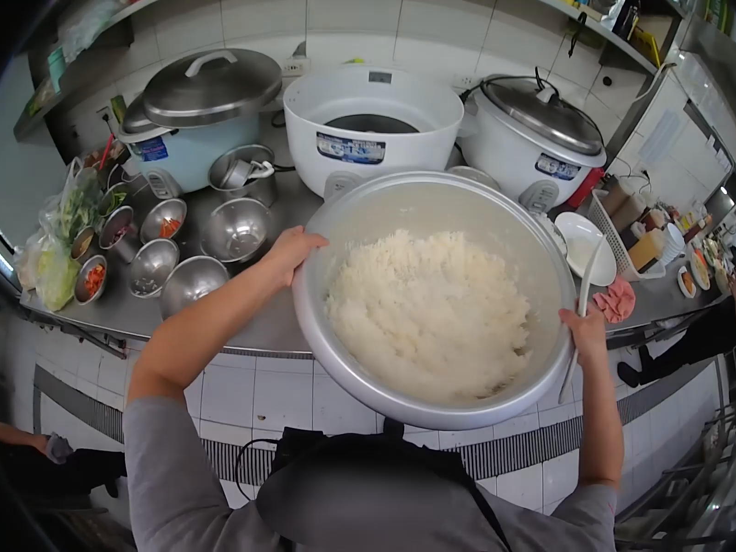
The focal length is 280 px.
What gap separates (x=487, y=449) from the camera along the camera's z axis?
3.859 ft

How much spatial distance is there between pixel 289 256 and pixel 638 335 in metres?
2.442

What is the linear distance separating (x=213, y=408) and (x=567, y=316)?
1.489 meters

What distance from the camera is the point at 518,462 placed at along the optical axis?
113.6 centimetres

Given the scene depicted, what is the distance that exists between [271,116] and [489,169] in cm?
77.8

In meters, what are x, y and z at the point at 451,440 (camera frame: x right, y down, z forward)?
(0.399, 0.818, 1.188)

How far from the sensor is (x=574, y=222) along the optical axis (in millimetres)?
664

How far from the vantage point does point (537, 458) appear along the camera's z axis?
1.139 meters

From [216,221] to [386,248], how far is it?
0.393 meters

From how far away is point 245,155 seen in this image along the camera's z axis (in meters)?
0.659

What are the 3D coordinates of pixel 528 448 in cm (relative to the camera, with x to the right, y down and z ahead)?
(87.1, 97.2, 117.0)

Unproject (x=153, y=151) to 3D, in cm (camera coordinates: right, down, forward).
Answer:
(-54.8, -30.6, 50.9)

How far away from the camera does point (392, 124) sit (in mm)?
744

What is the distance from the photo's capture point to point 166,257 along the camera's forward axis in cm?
55.4

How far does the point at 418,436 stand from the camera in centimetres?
119.6

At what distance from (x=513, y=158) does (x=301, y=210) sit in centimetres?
60.7

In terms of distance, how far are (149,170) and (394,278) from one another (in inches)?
27.71

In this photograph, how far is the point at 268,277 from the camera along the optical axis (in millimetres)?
337
